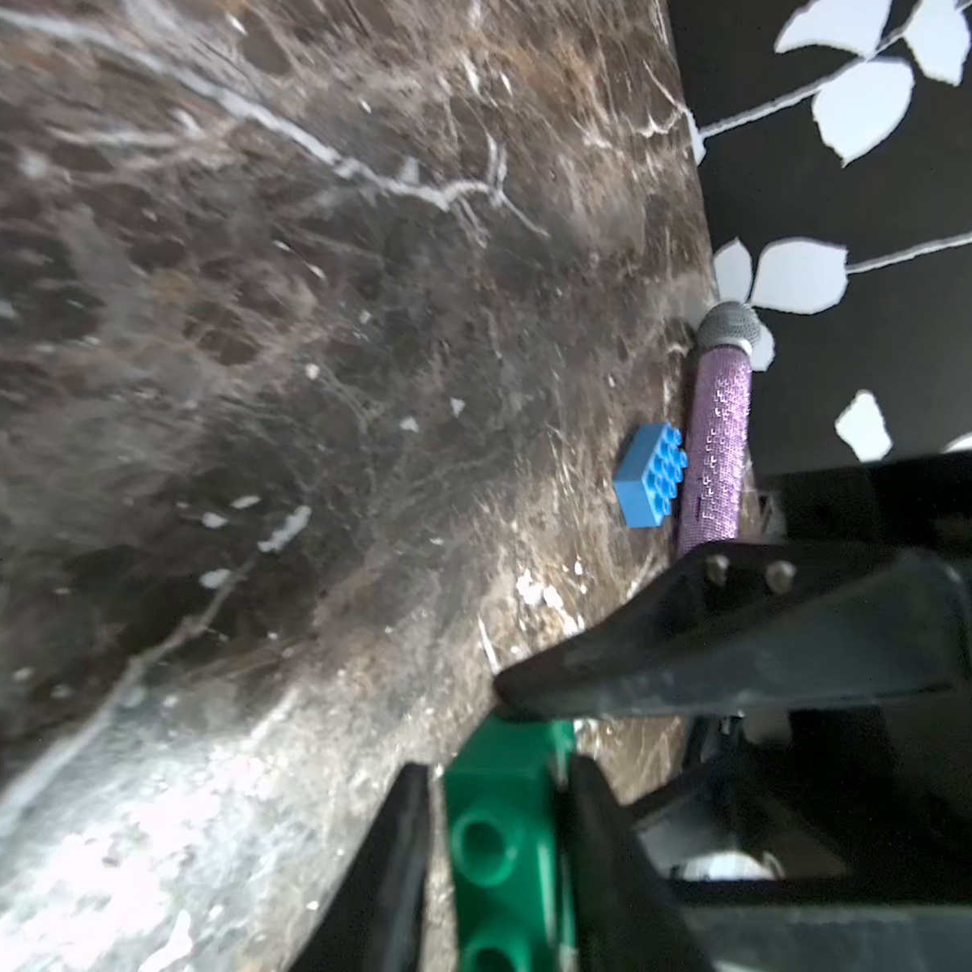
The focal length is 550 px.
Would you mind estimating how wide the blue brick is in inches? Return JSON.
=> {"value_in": 1.5}
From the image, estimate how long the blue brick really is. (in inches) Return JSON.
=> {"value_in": 2.7}
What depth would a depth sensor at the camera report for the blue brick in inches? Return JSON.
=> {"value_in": 12.5}
